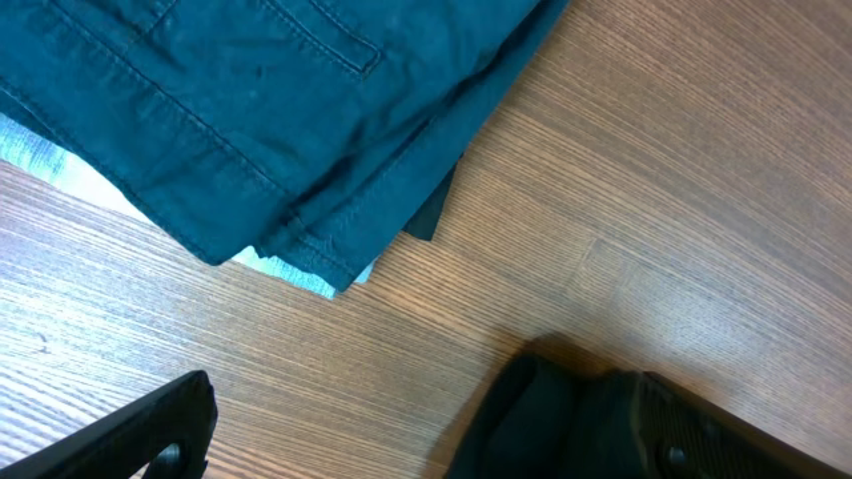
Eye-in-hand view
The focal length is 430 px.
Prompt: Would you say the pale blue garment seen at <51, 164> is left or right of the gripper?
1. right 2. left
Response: 2. left

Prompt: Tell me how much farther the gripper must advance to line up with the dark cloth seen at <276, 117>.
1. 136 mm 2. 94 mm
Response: 2. 94 mm

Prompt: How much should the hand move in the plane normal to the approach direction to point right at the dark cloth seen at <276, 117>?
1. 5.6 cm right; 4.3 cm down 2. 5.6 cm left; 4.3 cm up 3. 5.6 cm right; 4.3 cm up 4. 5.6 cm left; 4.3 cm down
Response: 2. 5.6 cm left; 4.3 cm up

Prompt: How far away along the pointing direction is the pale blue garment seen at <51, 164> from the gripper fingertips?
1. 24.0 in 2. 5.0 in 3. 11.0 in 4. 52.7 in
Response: 2. 5.0 in

